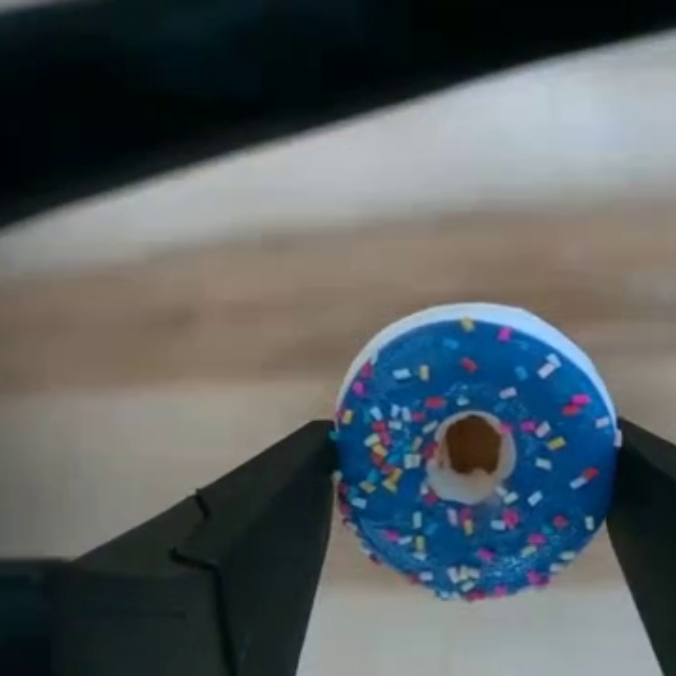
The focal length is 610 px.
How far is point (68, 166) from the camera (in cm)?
12.6
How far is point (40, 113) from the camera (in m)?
0.125
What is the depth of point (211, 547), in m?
0.062
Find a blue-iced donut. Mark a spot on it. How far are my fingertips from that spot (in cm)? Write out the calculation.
Where the fingertips would meet: pixel (472, 450), depth: about 11.0 cm
Blue-iced donut: pixel (479, 524), depth: about 9.7 cm
Forward = object depth - fingertip depth = 9.7 - 11.0 = -1.3 cm
Right of the fingertips: about 0.0 cm
Down from the fingertips: about 1.0 cm
Total distance = sqrt(forward^2 + right^2 + down^2) = sqrt((-1.3)^2 + 0.0^2 + 1.0^2) = 1.6 cm
